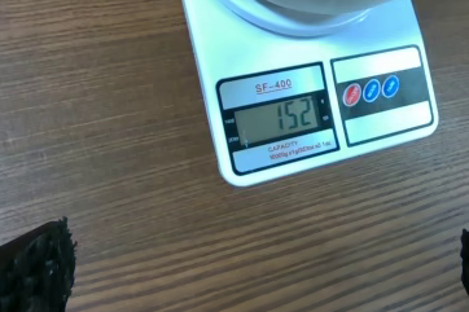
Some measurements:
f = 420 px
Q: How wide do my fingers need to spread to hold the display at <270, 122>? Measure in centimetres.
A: 2.0 cm.
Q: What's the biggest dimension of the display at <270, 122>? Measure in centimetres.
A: 4.9 cm.
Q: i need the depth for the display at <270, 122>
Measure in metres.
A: 0.246 m.
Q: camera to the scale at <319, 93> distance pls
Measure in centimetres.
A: 25.7 cm.
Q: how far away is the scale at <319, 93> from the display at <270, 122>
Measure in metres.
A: 0.036 m.
